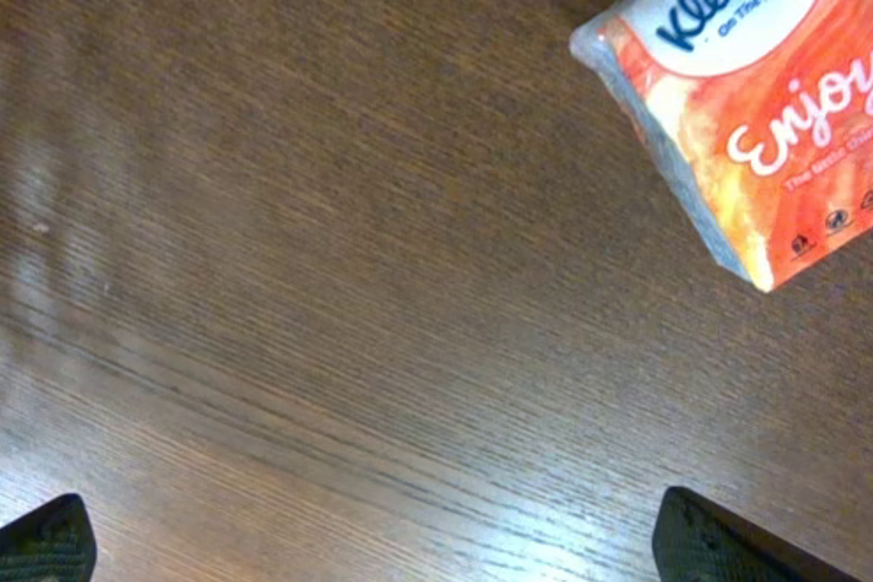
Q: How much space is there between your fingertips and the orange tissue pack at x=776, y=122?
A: 11.4 cm.
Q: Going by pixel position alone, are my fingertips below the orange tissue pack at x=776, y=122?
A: Yes.
